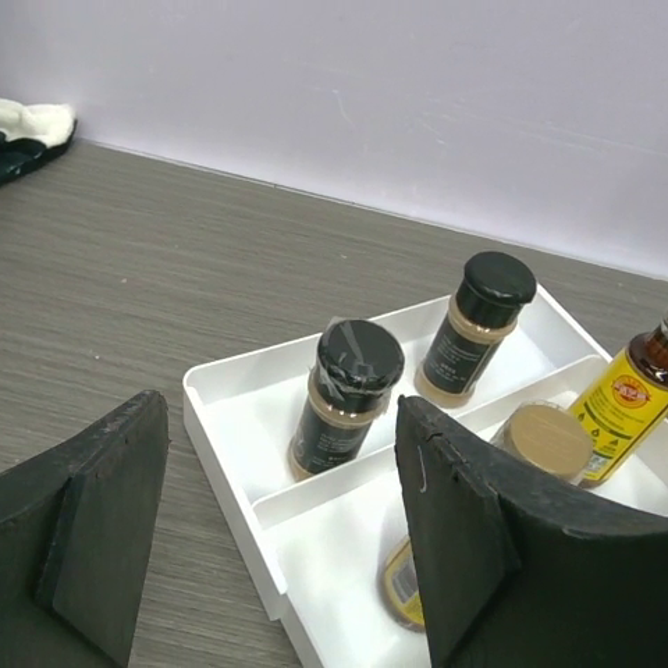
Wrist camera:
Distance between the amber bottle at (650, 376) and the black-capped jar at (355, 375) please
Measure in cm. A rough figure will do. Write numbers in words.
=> fifteen centimetres
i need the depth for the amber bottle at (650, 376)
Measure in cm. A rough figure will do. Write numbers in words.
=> thirty centimetres
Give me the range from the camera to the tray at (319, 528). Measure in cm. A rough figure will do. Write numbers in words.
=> thirty-three centimetres
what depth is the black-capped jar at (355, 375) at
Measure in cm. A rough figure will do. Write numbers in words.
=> twenty-seven centimetres
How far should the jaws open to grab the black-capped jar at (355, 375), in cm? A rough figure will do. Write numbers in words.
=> four centimetres
